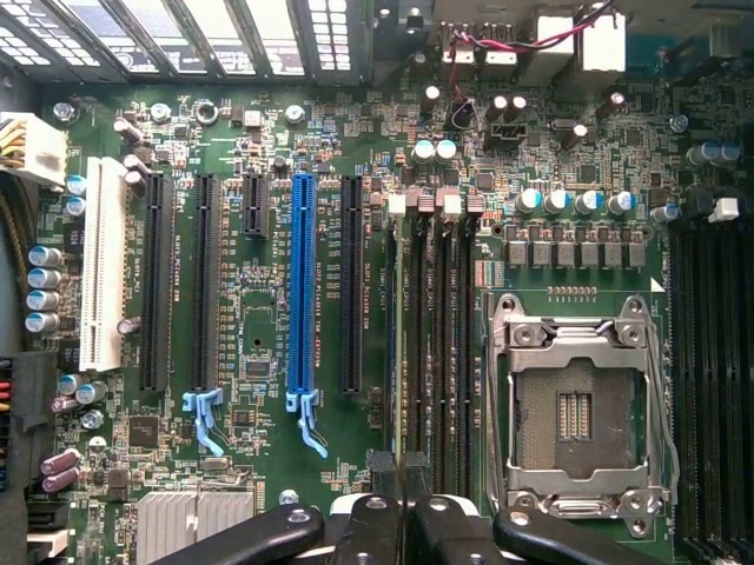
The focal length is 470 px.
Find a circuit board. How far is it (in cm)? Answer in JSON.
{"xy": [357, 135], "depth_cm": 20.6}
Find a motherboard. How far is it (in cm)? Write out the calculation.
Position in the image: (338, 277)
Endpoints: (33, 318), (669, 315)
Span in the image = sqrt((669 - 33)^2 + (318 - 315)^2) = 636 px
True span ≈ 27.3 cm
Distance = focal length * true span / span in the image = 470 * 27.3 / 636 = 20.2 cm
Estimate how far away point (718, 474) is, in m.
0.198
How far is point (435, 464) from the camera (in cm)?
19.7
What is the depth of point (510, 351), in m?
0.196
